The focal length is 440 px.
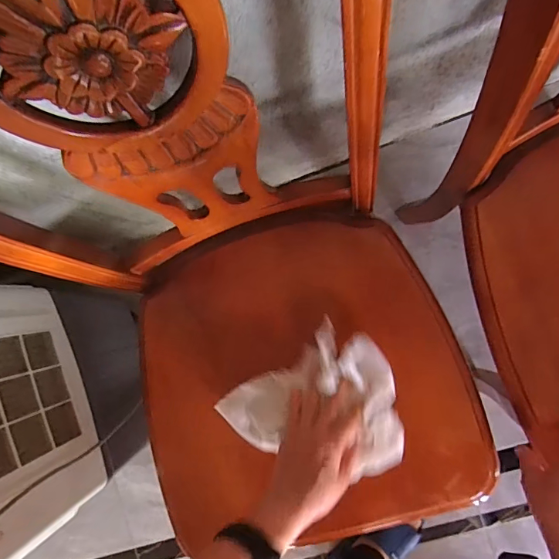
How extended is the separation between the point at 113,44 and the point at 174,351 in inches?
16.21

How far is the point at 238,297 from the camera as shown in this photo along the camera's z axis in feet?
1.964

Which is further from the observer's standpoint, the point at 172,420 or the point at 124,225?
the point at 124,225

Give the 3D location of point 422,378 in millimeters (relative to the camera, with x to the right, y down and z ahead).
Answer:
(181, 125, 550)

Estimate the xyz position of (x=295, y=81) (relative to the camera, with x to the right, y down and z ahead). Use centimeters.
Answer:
(2.1, -25.9, 56.9)

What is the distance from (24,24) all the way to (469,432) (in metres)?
0.586

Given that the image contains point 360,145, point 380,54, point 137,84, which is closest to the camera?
point 380,54

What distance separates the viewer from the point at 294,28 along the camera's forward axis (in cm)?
46.1

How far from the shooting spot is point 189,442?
0.579 m

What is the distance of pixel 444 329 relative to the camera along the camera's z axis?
549 mm

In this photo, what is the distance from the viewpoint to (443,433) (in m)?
0.549

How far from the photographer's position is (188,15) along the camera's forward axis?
0.270m

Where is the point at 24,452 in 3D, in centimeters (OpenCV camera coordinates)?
(-33.8, 22.9, 57.6)

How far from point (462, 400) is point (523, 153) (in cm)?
31.4

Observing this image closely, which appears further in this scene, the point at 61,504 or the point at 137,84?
the point at 61,504

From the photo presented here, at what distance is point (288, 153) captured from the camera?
815 mm

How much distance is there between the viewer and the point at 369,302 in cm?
55.3

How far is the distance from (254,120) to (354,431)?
37.8cm

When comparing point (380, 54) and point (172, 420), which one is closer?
point (380, 54)

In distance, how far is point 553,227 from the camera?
54.6cm

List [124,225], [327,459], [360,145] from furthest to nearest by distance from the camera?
[124,225] > [327,459] > [360,145]

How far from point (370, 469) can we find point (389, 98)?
23.10 inches

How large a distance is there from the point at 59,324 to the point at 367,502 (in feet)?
1.806
